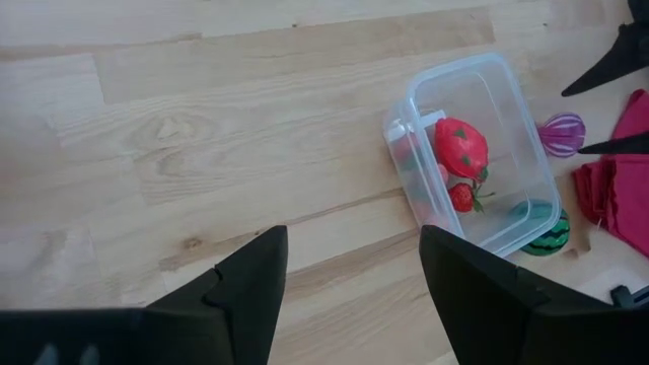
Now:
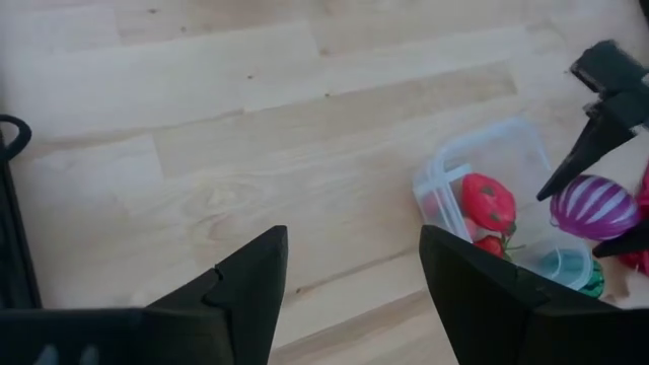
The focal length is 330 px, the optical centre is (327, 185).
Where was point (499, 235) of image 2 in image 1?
[470, 182]
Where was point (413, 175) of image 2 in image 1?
[385, 119]
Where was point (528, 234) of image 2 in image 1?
[500, 186]
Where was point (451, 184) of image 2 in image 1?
[426, 129]
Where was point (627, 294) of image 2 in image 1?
[588, 249]
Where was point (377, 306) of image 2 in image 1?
[344, 253]
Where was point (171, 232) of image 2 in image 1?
[115, 165]
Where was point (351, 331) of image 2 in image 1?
[315, 277]
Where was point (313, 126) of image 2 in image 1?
[279, 58]
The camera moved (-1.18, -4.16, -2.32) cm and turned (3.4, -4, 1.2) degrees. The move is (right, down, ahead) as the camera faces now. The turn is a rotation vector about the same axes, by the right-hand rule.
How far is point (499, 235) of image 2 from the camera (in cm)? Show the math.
In image 1: (470, 182)
Lens distortion: small
Corrected for the turn = (470, 182) rotated by (-3.4, 4, -1.2) degrees = (499, 198)
Shift in y = 198 − 235 = -37 px
Pixels from centre = 198 − 185 = 13 px
Depth = (focal length × move down − pixels from centre × move ahead) ÷ shift = (330 × (-4.16) − 13 × (-2.32)) ÷ (-37) = (-1372.8 − (-30.16)) ÷ (-37) = -1342.64 ÷ (-37) = 36.3 cm
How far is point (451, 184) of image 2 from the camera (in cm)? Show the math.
In image 1: (426, 129)
Lens distortion: small
Corrected for the turn = (426, 129) rotated by (-3.4, 4, -1.2) degrees = (450, 146)
Shift in y = 146 − 184 = -38 px
Pixels from centre = 146 − 185 = -39 px
Depth = (focal length × move down − pixels from centre × move ahead) ÷ shift = (330 × (-4.16) − (-39) × (-2.32)) ÷ (-38) = (-1372.8 − 90.48) ÷ (-38) = -1463.28 ÷ (-38) = 38.5 cm
